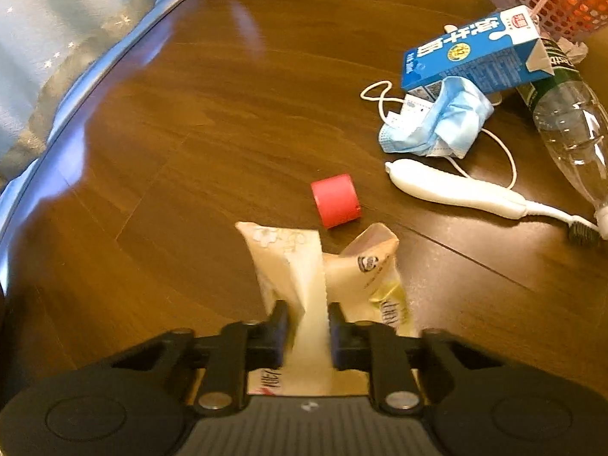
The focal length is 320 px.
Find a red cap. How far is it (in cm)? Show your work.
Position in the image: (335, 196)
Endpoints: (329, 178), (343, 223)
Size in the image = sqrt((343 - 329)^2 + (223 - 178)^2) = 47 px
Physical size: about 3.2 cm
Depth = focal length * physical size / size in the image = 320 * 3.2 / 47 = 21.8 cm
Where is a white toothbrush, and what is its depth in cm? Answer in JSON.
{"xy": [416, 178], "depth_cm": 21.8}
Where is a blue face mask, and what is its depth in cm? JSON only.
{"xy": [444, 128], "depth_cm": 19.6}
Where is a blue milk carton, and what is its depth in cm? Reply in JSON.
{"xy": [499, 51], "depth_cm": 15.7}
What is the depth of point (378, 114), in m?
0.265
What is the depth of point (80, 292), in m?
0.286
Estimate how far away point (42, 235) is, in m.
0.351
